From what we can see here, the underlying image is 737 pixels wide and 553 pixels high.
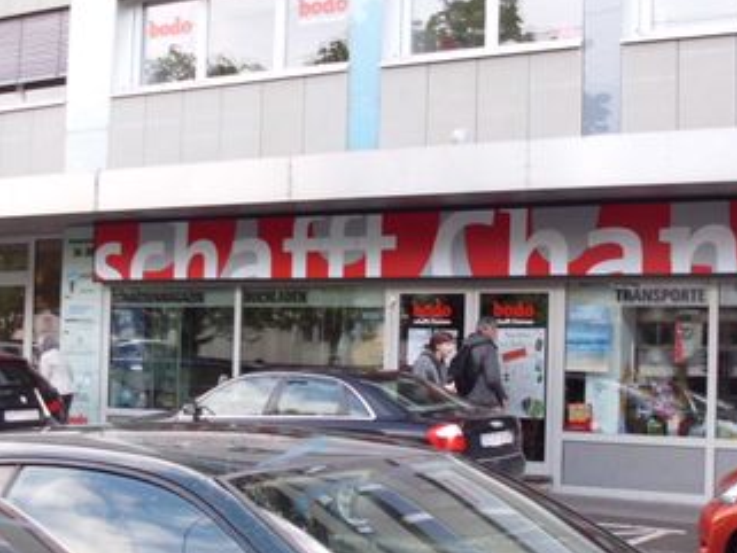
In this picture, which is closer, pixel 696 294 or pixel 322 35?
pixel 696 294

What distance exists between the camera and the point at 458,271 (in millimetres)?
14652

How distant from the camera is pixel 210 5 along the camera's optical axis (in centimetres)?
1720

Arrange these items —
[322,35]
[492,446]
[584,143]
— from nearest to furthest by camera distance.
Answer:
[492,446] < [584,143] < [322,35]

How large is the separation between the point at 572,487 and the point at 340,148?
5.16 metres

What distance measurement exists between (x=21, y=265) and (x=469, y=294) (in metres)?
9.00

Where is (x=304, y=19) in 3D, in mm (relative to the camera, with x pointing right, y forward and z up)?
(-861, 16207, 3427)

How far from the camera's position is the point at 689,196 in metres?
13.2

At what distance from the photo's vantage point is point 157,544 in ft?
10.1

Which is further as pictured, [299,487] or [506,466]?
[506,466]

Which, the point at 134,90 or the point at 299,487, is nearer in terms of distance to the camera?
the point at 299,487

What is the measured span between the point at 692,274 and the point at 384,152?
3758mm

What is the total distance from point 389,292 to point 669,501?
4.40m

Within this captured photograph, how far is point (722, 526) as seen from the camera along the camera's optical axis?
8460mm

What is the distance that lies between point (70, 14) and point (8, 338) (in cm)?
570

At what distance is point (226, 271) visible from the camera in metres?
16.6

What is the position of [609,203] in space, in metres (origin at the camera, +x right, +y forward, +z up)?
(2.75, 13.79, 0.83)

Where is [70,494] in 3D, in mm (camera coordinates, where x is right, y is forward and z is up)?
(-827, 3298, -604)

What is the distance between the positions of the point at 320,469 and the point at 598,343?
10944 mm

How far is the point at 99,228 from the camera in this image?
17968 millimetres

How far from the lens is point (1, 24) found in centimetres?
1910

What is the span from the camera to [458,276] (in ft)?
48.1

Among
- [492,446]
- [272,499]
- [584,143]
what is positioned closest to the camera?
[272,499]
